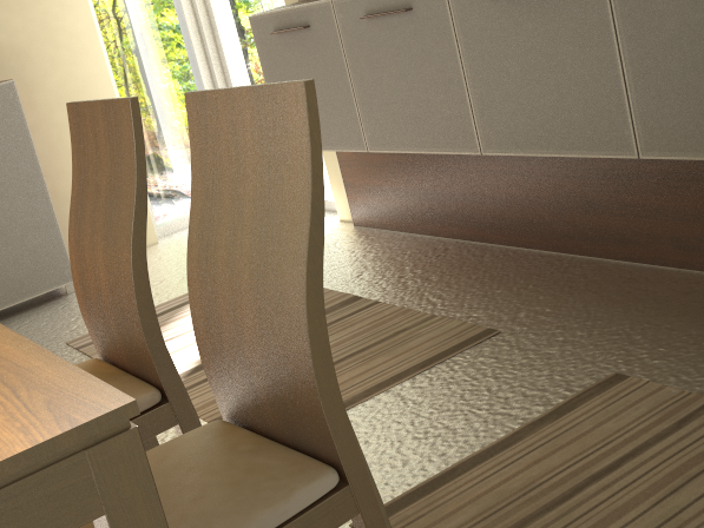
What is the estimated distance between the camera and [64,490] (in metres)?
1.04

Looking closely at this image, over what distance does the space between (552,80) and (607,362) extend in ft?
2.59

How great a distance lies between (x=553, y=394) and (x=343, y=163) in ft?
7.07

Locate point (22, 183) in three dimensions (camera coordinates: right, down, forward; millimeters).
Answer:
(-1476, -361, 4591)

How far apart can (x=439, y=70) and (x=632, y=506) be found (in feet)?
5.39

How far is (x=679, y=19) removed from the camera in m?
2.54

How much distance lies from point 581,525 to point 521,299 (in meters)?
1.32

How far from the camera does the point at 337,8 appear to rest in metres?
3.64

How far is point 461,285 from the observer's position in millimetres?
3626

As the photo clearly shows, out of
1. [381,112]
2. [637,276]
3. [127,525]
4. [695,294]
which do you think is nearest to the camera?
[127,525]

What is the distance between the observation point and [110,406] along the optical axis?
106 centimetres

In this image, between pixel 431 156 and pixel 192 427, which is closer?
pixel 192 427

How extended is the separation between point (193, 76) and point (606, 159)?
2.78 metres

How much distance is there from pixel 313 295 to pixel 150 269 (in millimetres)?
3529

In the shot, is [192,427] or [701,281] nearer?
[192,427]

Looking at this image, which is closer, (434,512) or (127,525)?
(127,525)

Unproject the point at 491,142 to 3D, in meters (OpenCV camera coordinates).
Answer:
(0.43, -0.38, 3.25)

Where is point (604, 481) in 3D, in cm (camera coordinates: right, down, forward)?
(52, 45, 224)

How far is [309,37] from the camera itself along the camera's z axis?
385cm

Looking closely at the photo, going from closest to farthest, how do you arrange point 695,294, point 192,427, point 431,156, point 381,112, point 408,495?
point 192,427, point 408,495, point 695,294, point 381,112, point 431,156

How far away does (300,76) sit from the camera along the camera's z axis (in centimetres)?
400

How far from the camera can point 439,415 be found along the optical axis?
107 inches

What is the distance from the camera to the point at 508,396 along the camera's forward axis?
2.72 meters
